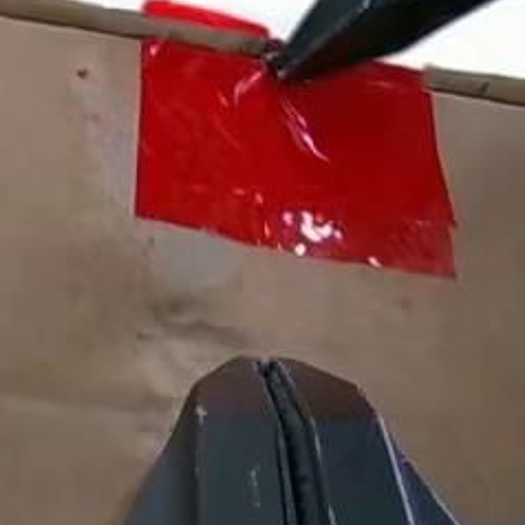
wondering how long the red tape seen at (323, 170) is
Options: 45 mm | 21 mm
45 mm
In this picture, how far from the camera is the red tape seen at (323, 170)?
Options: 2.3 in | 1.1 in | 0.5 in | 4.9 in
4.9 in
